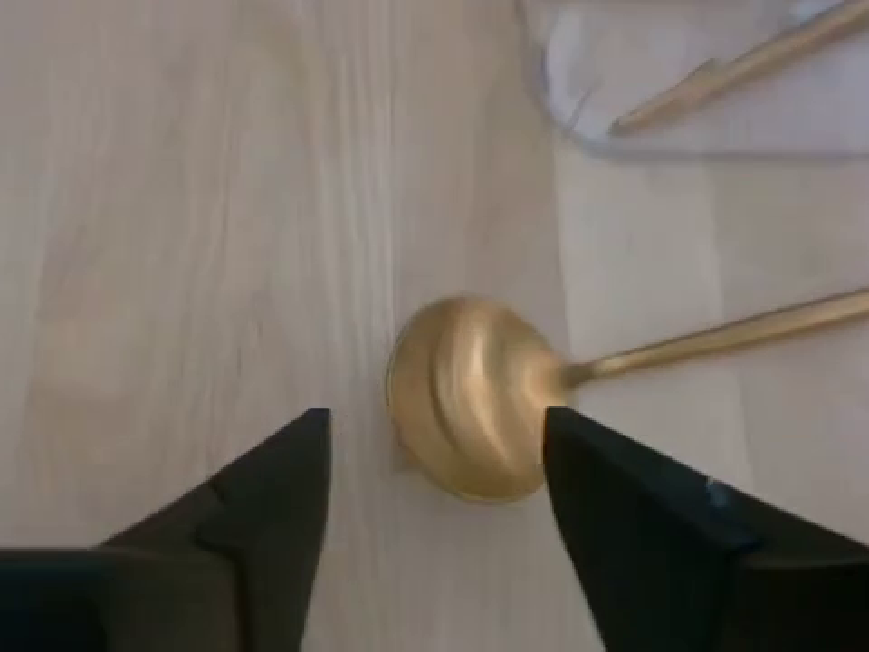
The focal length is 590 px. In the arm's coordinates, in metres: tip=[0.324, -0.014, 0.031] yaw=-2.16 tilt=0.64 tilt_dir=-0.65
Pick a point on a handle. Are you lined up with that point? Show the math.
Handle: pixel (777, 325)
Spot straight below the gripper: (422, 438)
Gap right in the image ~ 0.103 m
Gap up in the image ~ 0.034 m
Image right, in the arm's axes = (cos(yaw), sin(yaw)) = (cos(-2.16), sin(-2.16)) = (-0.556, -0.831)
Image up, in the arm's axes = (-sin(yaw), cos(yaw)) = (0.831, -0.556)
Move = gap right * image right + gap up * image up = 0.103 * (-0.556, -0.831) + 0.034 * (0.831, -0.556) = (-0.029, -0.104) m
Target = tip + move = (0.324, -0.014) + (-0.029, -0.104) = (0.295, -0.118) m
Distance to move = sqrt((-0.029)**2 + (-0.104)**2) = 0.108 m
Lined up (within 0.02 m)? 0.108 >= 0.02, so no
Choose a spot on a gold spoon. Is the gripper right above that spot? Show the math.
Gold spoon: pixel (478, 373)
Spot straight below the gripper: (422, 438)
Gap right in the image ~ 0.013 m
Gap up in the image ~ 0.015 m
Image right, in the arm's axes = (cos(yaw), sin(yaw)) = (cos(-2.16), sin(-2.16)) = (-0.556, -0.831)
Image up, in the arm's axes = (-sin(yaw), cos(yaw)) = (0.831, -0.556)
Move = gap right * image right + gap up * image up = 0.013 * (-0.556, -0.831) + 0.015 * (0.831, -0.556) = (0.005, -0.019) m
Target = tip + move = (0.324, -0.014) + (0.005, -0.019) = (0.329, -0.033) m
Distance to move = sqrt(0.005**2 + (-0.019)**2) = 0.01965 m
Lined up (within 0.02 m)? 0.01965 < 0.02, so yes
